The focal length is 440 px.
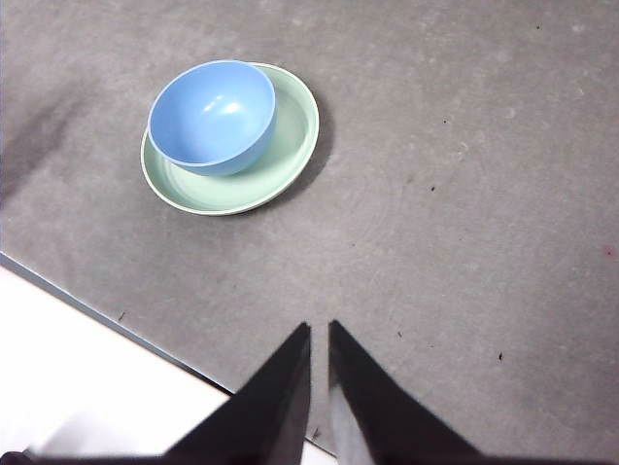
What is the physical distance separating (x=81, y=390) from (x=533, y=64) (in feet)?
1.837

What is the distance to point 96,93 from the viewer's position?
1.878 ft

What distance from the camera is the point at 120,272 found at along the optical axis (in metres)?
0.453

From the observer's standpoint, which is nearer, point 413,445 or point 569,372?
point 413,445

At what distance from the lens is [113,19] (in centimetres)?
63.3

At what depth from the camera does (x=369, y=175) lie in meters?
0.446

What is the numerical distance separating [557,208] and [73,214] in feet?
1.636

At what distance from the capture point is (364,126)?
0.474 metres

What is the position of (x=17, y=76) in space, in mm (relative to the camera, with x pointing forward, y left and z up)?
(618, 408, 218)

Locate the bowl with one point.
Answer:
(212, 115)

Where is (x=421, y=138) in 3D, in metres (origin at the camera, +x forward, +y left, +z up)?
(0.454, -0.116, 0.098)

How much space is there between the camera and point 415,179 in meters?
0.435

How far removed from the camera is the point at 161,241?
46.0cm

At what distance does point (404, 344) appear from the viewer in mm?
372

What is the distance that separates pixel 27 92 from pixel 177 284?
38.2cm

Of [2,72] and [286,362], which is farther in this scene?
[2,72]

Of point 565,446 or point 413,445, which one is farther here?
point 565,446

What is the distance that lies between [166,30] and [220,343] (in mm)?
441
